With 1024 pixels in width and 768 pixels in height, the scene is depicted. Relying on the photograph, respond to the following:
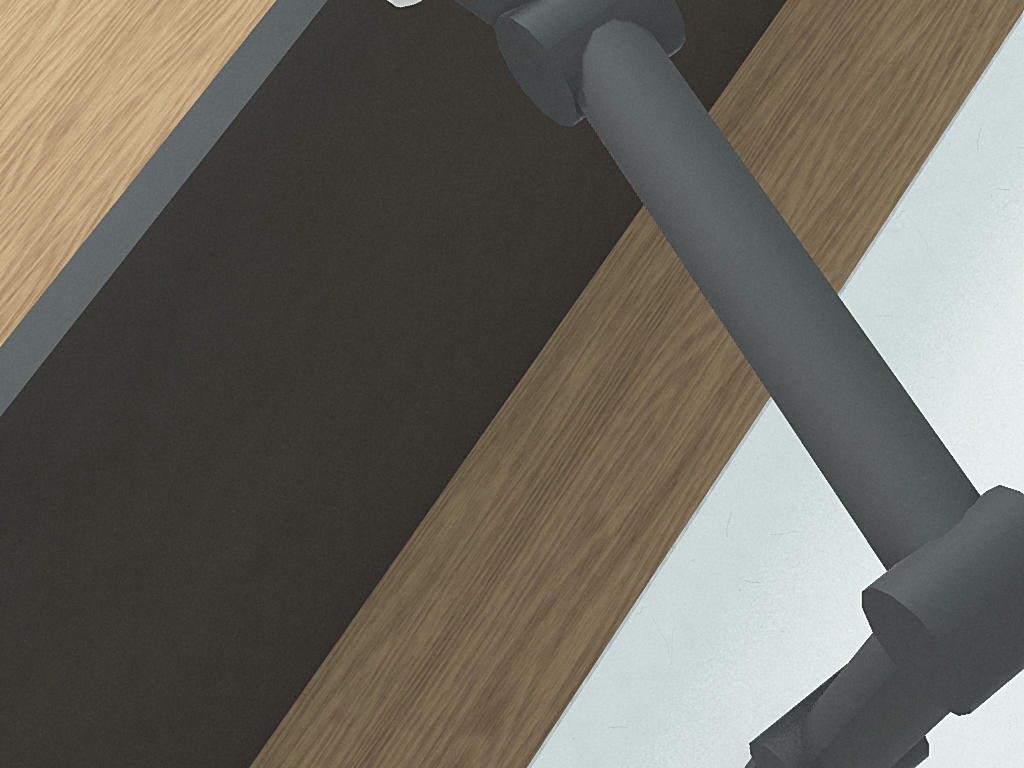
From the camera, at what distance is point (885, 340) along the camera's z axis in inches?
50.02

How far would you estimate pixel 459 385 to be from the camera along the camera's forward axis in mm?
1785

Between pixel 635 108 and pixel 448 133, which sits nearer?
pixel 635 108

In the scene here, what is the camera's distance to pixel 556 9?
3.139 feet

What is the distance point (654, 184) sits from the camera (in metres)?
0.914

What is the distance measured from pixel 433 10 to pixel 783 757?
461 millimetres

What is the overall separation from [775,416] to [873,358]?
40.7 centimetres

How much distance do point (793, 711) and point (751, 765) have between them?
0.383ft

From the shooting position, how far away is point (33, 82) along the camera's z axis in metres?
2.066

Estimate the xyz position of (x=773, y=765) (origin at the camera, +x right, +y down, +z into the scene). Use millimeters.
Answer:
(112, 163, 1036)

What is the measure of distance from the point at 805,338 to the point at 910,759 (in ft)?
0.859

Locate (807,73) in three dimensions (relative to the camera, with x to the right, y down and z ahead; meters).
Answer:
(0.253, -0.265, 2.077)

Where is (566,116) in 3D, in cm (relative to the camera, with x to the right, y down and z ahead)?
(2.2, -10.8, 97.7)

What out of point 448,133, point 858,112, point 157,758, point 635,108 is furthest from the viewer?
point 858,112

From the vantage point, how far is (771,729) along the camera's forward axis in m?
1.038

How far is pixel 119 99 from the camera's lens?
2.061 m

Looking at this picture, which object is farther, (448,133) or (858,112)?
(858,112)

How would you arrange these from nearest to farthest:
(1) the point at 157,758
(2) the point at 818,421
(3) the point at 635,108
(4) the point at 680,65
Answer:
(2) the point at 818,421 → (3) the point at 635,108 → (1) the point at 157,758 → (4) the point at 680,65

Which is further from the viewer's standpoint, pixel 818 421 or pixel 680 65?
pixel 680 65

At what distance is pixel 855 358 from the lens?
84.4cm

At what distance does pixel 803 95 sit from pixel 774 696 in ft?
3.169

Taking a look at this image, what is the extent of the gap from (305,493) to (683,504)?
452mm

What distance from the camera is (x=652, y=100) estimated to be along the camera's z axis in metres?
0.929
